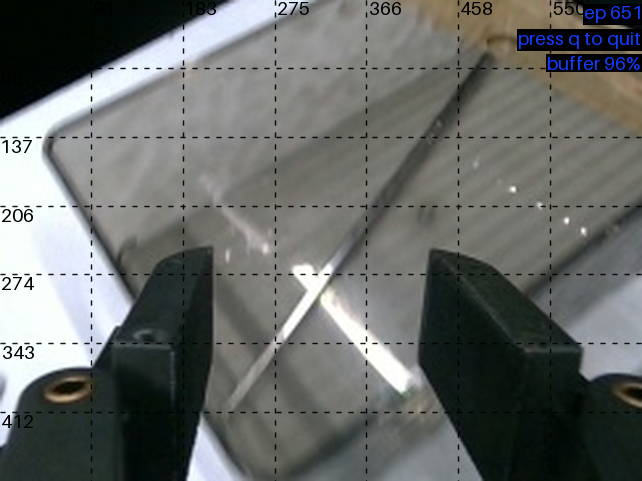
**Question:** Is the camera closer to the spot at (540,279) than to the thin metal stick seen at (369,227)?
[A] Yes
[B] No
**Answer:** [A] Yes

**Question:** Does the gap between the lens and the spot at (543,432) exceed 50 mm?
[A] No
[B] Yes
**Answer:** [B] Yes

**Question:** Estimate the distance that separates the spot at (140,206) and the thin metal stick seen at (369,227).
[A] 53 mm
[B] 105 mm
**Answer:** [B] 105 mm

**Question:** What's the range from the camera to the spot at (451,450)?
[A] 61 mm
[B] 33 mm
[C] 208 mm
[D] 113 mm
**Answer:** [C] 208 mm

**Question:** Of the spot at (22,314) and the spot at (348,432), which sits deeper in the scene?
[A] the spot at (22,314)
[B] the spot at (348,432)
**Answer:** [A] the spot at (22,314)

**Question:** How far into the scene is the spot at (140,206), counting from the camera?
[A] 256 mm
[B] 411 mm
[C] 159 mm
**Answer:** [A] 256 mm

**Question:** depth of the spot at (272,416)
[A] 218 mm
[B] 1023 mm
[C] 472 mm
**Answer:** [A] 218 mm

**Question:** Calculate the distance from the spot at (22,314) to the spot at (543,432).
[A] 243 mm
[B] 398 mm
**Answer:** [A] 243 mm

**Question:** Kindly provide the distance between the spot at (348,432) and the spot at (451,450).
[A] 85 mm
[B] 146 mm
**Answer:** [A] 85 mm

